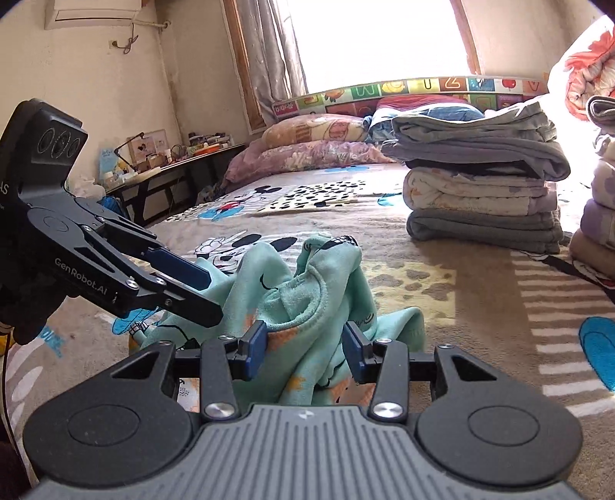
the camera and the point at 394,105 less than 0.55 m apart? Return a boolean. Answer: false
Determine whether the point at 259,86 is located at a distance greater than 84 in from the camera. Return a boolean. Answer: false
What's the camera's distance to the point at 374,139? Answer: 1147 mm
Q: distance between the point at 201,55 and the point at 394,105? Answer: 1590 mm
